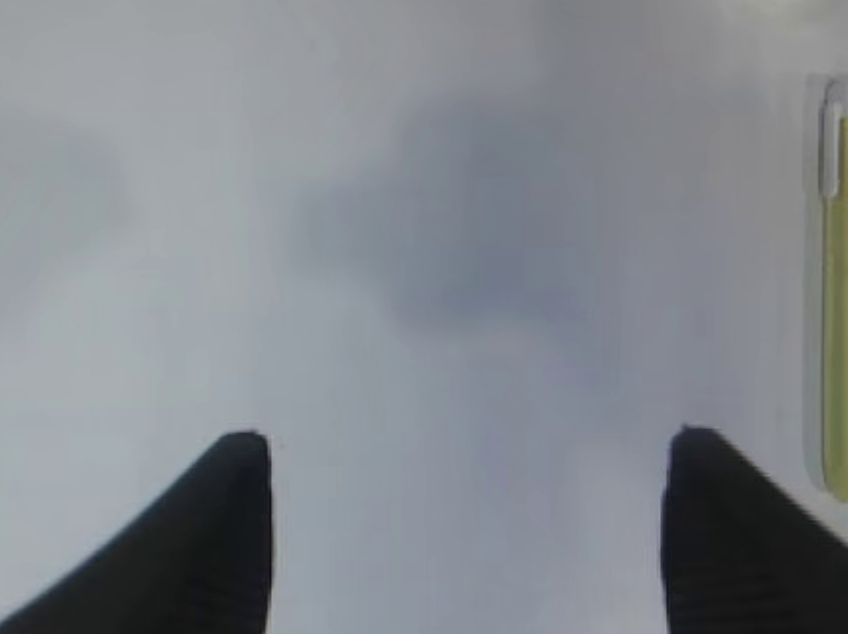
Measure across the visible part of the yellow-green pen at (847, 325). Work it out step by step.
Physical size: about 13.2 cm
Endpoints: (847, 78), (847, 501)
Size in the image = 501 - 78 = 423 px
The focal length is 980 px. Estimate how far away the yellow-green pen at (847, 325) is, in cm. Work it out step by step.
Distance = focal length * physical size / size in the image = 980 * 13.2 / 423 = 30.6 cm
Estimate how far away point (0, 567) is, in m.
0.24
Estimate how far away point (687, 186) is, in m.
0.30
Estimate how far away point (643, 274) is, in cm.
29.3
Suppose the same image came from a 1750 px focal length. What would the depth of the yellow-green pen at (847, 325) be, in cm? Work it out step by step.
Distance = focal length * physical size / size in the image = 1750 * 13.2 / 423 = 54.6 cm
